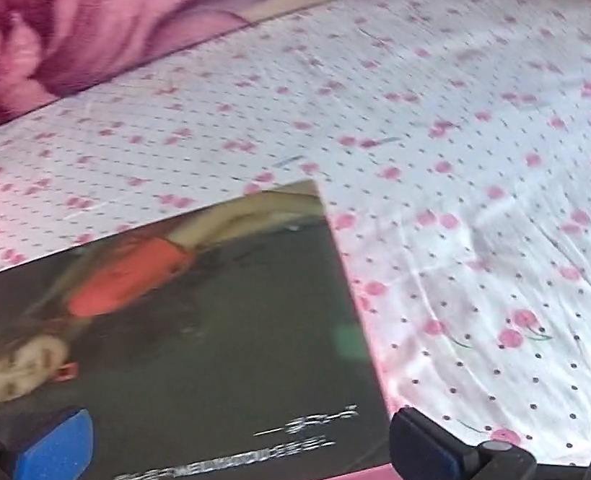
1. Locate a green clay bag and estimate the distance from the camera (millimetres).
Not in view
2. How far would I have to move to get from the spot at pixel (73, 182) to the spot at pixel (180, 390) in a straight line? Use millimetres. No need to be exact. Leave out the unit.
310
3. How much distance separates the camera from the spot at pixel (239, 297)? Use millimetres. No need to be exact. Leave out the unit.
285
